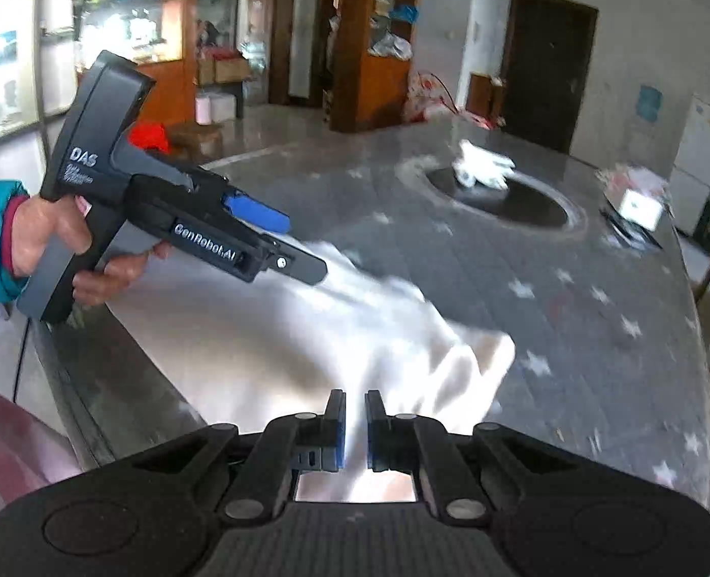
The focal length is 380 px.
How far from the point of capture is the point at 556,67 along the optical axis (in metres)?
3.30

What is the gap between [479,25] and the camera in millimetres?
3030

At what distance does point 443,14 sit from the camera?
2966mm

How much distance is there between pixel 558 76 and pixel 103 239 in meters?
4.67

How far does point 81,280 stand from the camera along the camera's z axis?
0.620 feet

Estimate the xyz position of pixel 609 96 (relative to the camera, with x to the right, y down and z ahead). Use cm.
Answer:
(274.5, -212.7, 300.5)

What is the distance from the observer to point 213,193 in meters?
0.26

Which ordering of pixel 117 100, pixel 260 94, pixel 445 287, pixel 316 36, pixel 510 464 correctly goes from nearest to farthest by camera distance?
pixel 510 464 < pixel 117 100 < pixel 445 287 < pixel 316 36 < pixel 260 94

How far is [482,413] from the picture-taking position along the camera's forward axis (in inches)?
7.92

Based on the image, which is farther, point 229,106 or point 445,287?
point 229,106

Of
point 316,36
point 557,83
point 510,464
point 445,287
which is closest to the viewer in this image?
point 510,464

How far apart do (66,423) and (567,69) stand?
4.76 metres

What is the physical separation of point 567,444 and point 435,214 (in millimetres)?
305

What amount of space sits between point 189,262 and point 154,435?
0.13 metres

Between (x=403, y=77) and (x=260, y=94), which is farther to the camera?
(x=260, y=94)

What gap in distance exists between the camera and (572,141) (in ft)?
11.73

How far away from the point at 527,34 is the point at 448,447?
15.937 feet

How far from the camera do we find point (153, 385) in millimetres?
200

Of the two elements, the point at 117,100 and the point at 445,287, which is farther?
the point at 445,287

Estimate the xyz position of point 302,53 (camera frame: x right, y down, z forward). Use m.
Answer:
(-0.657, -2.994, 4.087)

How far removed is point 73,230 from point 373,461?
20.1 centimetres

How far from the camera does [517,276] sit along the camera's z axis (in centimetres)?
34.0

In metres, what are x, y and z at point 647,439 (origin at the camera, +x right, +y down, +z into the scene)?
(0.207, 0.103, 0.190)
